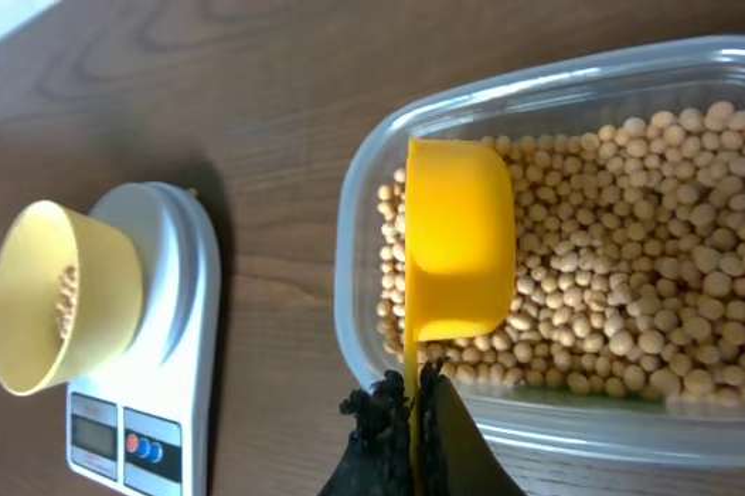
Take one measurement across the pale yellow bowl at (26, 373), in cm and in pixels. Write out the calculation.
True span ≈ 10.1 cm
Opposite edges: (65, 209), (65, 380)
Apparent span = 380 - 209 = 171 px
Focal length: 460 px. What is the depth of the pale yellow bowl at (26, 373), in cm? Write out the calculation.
Distance from the camera = focal length · true span / apparent span = 460 · 10.1 / 171 = 27.2 cm
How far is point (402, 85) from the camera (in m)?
0.268
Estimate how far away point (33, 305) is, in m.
0.326
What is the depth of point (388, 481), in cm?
6.4
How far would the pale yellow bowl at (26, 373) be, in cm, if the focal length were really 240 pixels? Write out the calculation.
Distance from the camera = focal length · true span / apparent span = 240 · 10.1 / 171 = 14.2 cm
